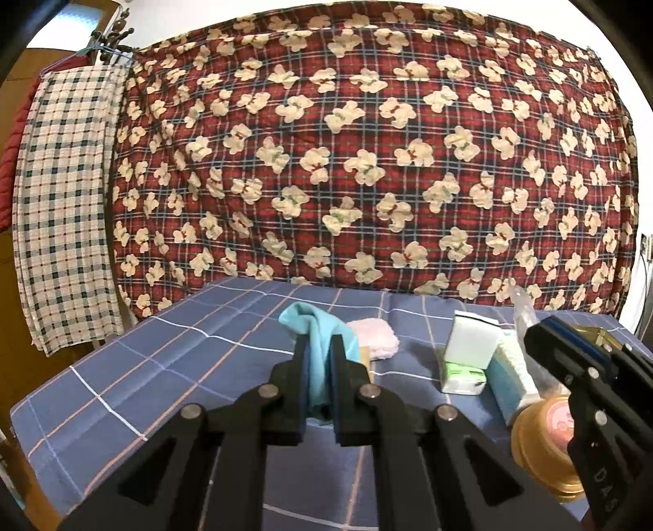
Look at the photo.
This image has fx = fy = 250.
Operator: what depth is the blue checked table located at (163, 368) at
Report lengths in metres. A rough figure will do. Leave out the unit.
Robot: 0.24
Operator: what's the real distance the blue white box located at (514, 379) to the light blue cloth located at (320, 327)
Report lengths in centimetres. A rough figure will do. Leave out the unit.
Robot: 22
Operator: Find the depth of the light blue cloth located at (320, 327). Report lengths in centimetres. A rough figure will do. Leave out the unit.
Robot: 12
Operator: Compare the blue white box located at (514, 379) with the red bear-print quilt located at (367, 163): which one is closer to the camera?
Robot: blue white box
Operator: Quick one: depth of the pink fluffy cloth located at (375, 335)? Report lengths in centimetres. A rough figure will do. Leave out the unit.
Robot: 30
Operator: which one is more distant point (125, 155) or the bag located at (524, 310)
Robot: point (125, 155)
